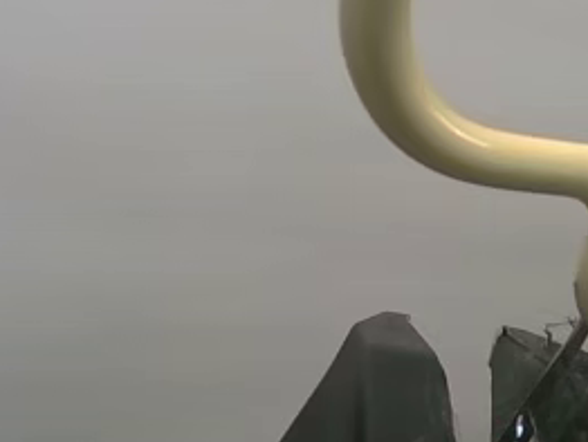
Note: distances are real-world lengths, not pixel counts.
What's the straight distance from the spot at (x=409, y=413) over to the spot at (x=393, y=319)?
0.7 inches
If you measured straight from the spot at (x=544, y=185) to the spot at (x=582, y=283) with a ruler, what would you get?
0.6 inches
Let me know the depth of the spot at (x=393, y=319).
3.5 inches
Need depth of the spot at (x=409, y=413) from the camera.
2.9 inches
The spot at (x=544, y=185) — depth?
3.2 inches
